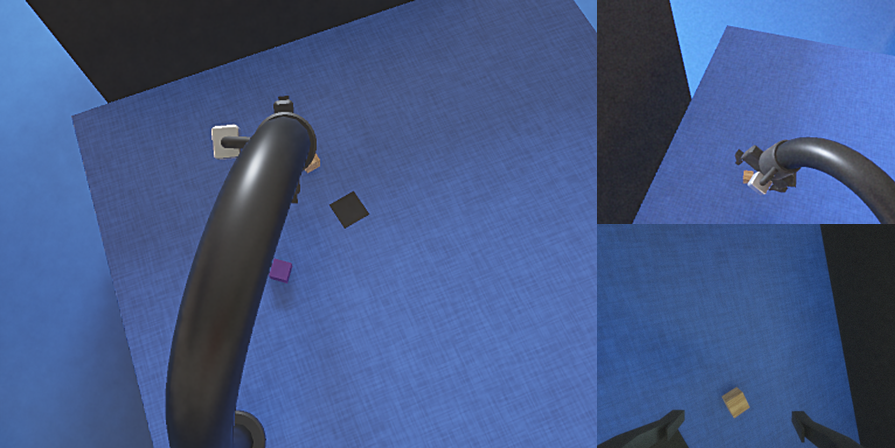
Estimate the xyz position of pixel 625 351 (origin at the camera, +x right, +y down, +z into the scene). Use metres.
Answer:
(-0.152, 0.020, 0.222)

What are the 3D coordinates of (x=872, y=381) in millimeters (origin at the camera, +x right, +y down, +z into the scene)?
(444, 160, 581)

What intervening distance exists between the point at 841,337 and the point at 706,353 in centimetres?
58.0

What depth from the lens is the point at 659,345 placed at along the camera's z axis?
0.775 feet

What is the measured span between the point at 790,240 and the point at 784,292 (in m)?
0.096

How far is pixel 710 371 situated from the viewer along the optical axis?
262 millimetres

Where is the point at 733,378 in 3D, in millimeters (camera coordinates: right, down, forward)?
(-20, 69, 276)

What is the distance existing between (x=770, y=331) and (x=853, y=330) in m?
0.452

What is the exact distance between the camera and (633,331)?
0.225 meters

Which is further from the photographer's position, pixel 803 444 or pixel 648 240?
pixel 803 444

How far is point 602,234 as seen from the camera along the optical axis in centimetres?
21.3

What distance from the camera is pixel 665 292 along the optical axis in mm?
239

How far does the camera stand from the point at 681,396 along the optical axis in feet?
0.810

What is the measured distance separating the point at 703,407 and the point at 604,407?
0.392 ft

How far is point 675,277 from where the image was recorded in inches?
9.57

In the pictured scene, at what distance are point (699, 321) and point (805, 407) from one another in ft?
0.850

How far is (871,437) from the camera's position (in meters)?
0.644

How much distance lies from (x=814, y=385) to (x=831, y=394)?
5.5 centimetres

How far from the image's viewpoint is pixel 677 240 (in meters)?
0.244
